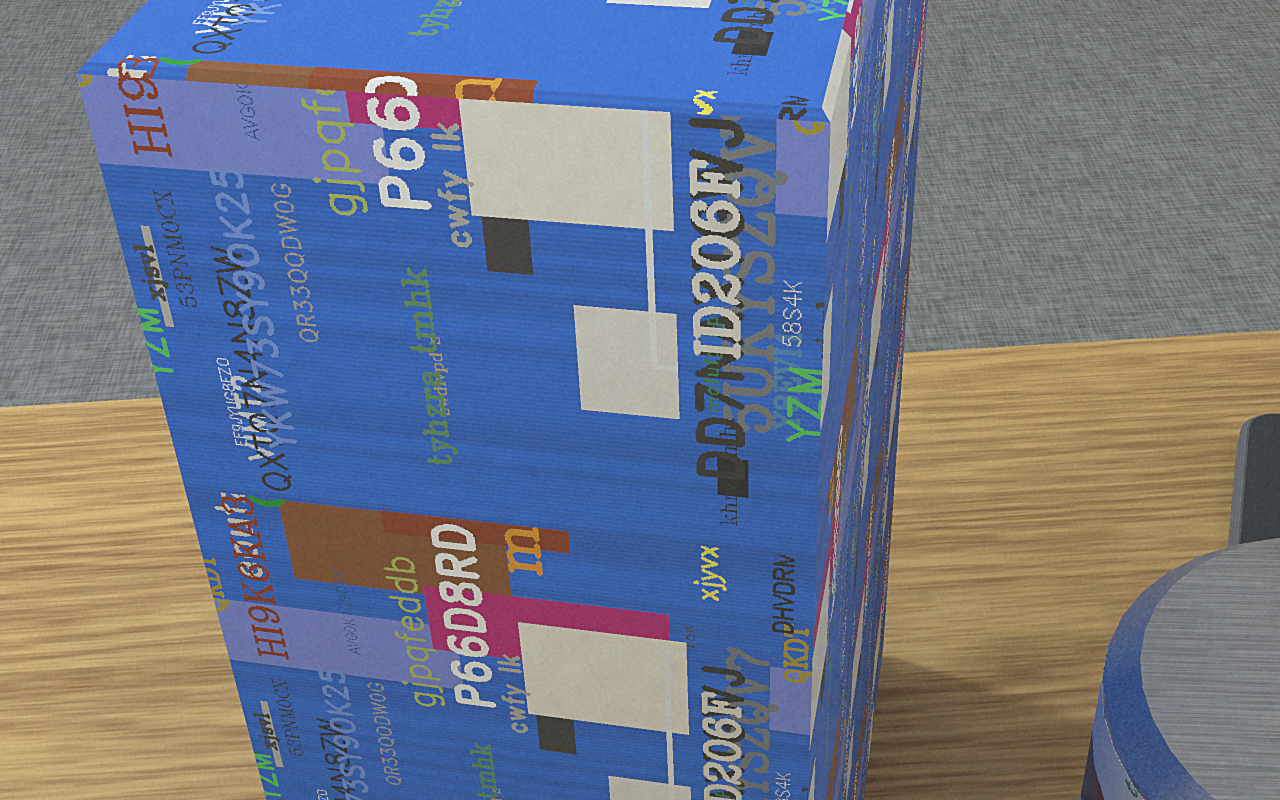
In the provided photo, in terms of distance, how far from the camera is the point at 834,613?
7.71 inches

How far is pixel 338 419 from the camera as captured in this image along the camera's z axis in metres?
0.16

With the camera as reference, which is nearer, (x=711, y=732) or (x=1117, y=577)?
(x=711, y=732)

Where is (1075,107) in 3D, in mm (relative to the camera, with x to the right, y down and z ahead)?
(537, -361, 2116)

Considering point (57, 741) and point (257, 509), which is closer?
point (257, 509)

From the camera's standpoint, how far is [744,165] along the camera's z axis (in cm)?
13.6

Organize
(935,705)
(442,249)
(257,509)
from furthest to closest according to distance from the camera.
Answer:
(935,705), (257,509), (442,249)

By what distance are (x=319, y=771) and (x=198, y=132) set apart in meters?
0.08

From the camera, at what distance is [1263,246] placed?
1854 millimetres

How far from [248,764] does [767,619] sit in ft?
0.75

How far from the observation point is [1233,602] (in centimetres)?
22.1

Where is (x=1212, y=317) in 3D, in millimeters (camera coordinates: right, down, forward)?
(585, -84, 1753)

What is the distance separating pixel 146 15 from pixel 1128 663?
140 mm

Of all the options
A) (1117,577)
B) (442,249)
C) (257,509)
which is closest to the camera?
(442,249)

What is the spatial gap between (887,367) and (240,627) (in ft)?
0.41

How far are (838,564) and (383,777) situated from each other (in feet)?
0.19

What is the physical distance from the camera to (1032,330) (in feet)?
5.73

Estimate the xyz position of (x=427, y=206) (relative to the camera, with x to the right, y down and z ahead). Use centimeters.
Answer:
(-1.8, -1.6, 14.5)

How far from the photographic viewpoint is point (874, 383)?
0.773 ft

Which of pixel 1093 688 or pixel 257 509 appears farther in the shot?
pixel 1093 688

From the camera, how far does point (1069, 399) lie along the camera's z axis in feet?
1.50

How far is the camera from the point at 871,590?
29.1cm

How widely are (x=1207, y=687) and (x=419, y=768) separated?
9.6cm
